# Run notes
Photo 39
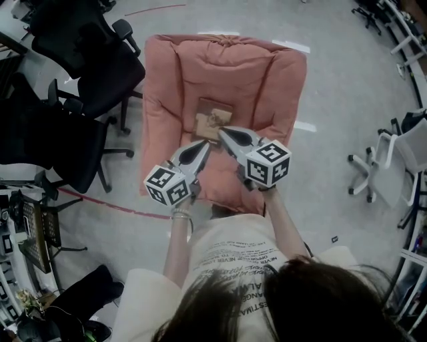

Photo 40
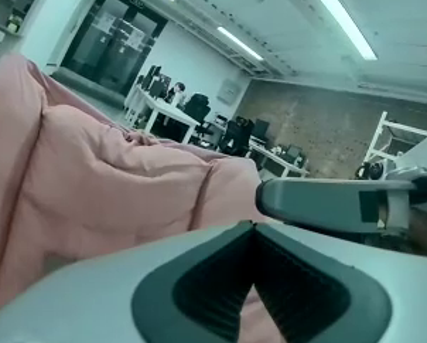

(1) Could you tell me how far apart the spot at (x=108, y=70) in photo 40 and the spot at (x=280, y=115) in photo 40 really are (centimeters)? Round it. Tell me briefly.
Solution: About 429 cm apart.
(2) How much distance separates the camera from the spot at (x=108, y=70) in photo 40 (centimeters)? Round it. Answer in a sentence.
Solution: The spot at (x=108, y=70) in photo 40 sits about 462 cm away.
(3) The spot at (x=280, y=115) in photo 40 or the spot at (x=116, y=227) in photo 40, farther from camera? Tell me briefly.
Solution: The spot at (x=280, y=115) in photo 40, I'd say.
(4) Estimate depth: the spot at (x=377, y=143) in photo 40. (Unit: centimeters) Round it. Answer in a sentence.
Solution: It's about 249 cm away.
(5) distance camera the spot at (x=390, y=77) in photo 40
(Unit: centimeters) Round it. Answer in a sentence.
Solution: I'd say 272 cm.
